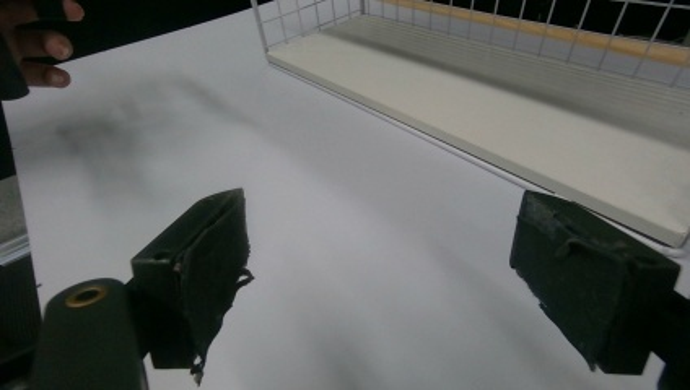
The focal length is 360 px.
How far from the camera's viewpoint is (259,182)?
25.7 cm

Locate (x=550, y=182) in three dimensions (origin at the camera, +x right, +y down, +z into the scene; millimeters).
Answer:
(125, -7, 214)

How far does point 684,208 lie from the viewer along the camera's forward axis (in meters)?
0.186

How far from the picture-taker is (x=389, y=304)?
0.581 ft

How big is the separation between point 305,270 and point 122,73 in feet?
1.303

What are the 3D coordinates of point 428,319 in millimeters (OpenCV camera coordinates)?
(41, 60, 170)

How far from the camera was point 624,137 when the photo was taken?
0.762ft

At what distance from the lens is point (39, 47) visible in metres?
0.287

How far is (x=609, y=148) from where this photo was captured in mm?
226

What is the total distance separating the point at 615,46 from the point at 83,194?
50.1 centimetres

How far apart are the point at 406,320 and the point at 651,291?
0.392ft

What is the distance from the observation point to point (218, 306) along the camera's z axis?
7.6 centimetres

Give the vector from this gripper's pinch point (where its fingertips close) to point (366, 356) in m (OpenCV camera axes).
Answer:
(0.001, 0.067, 0.047)

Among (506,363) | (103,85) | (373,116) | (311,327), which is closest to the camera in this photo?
(506,363)

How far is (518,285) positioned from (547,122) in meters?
0.136

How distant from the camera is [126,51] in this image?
0.494m

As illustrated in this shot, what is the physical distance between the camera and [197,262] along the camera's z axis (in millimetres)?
69

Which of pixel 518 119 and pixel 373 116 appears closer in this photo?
pixel 518 119

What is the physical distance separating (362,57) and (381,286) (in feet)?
0.862

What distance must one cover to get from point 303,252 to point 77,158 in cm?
23.9

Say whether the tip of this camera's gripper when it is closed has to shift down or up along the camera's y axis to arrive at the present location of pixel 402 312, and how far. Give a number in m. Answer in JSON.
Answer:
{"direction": "down", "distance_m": 0.052}

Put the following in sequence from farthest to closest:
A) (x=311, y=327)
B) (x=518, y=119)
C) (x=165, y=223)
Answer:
1. (x=518, y=119)
2. (x=165, y=223)
3. (x=311, y=327)

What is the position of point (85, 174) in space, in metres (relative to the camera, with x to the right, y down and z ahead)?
(-0.211, -0.016, 0.286)

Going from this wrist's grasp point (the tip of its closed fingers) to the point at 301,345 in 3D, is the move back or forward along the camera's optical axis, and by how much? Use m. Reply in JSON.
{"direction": "forward", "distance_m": 0.054}

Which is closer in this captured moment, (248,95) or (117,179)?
(117,179)

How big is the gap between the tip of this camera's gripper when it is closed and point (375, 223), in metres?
0.106
